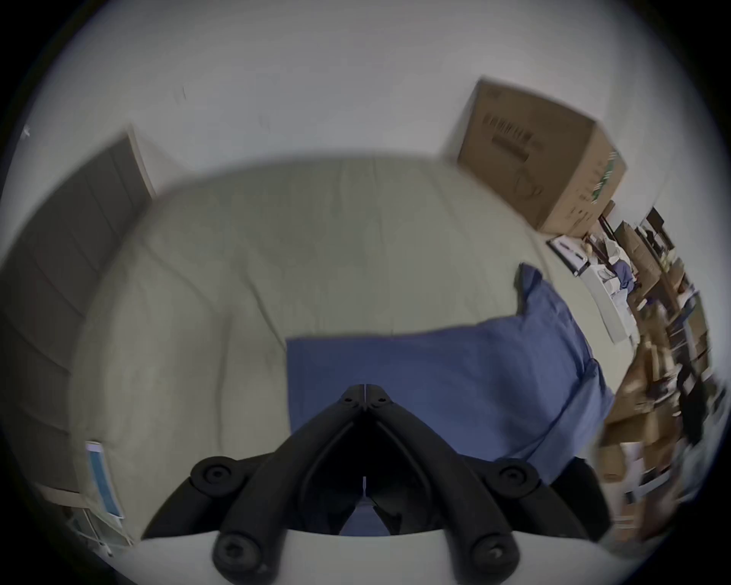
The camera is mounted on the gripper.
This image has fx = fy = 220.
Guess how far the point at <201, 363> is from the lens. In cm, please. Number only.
26.8
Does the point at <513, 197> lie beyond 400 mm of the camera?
Yes
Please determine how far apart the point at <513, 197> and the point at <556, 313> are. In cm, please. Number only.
55.1
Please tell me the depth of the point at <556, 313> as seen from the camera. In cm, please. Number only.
38.1
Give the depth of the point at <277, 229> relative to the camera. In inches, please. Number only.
18.5
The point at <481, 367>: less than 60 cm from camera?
Yes
